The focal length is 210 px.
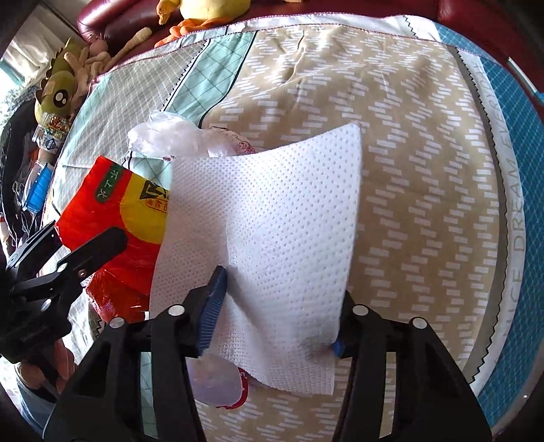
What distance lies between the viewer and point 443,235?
0.117 meters

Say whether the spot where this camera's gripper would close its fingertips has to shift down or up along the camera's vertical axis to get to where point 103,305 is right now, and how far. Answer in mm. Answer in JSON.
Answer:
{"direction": "down", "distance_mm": 24}

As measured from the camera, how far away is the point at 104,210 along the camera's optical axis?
11.1cm

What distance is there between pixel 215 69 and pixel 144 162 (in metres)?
0.147

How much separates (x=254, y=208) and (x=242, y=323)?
0.065 metres

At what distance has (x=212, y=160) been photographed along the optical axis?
0.409 feet

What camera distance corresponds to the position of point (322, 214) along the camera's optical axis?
0.269 ft

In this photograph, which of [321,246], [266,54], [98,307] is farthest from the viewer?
[266,54]

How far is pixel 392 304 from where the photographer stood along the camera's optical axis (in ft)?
0.386

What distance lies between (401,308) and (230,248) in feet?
0.409

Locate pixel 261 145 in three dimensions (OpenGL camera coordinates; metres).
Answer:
(-0.006, 0.059, -0.158)

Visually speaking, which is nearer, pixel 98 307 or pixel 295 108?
pixel 98 307

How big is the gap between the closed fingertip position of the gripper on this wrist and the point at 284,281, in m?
0.040

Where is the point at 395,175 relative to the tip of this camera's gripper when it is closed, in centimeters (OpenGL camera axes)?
(9.3, 6.9, -0.3)

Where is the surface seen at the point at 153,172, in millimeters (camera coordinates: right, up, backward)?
(-114, 46, -181)

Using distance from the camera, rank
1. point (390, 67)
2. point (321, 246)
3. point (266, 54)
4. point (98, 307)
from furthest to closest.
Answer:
point (266, 54) > point (390, 67) > point (98, 307) > point (321, 246)

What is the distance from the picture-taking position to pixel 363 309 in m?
0.079

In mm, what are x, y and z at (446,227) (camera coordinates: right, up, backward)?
(136, -6, -117)

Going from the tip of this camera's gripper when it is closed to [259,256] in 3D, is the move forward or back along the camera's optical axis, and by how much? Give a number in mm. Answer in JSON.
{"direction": "back", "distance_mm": 27}

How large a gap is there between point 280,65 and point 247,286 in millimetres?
213

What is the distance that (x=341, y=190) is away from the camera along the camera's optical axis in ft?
0.256

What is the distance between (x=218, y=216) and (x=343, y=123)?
11.9cm

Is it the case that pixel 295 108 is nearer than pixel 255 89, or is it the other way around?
pixel 295 108

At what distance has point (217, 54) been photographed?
0.713ft

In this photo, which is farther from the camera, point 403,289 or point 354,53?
point 354,53

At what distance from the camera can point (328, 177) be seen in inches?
3.21

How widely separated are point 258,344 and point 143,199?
12.2 cm
